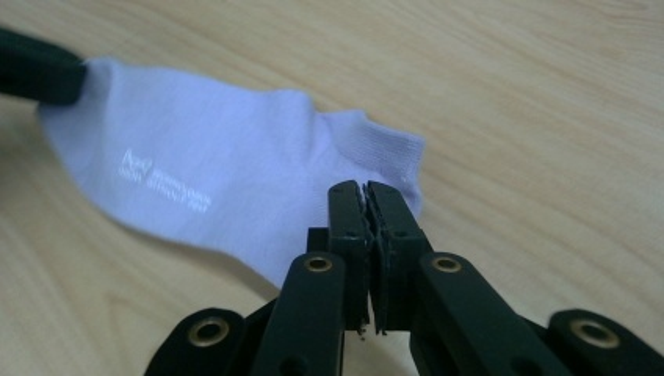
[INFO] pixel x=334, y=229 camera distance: 7.9 centimeters
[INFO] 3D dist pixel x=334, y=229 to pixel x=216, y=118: 11.1 centimeters
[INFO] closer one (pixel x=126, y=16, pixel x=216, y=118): pixel x=216, y=118
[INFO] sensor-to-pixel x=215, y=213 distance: 13.0 centimeters
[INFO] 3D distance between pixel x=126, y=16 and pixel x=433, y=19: 20.3 centimeters
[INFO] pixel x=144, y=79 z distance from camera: 16.6 centimeters
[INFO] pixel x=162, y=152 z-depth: 15.0 centimeters
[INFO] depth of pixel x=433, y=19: 20.0 centimeters
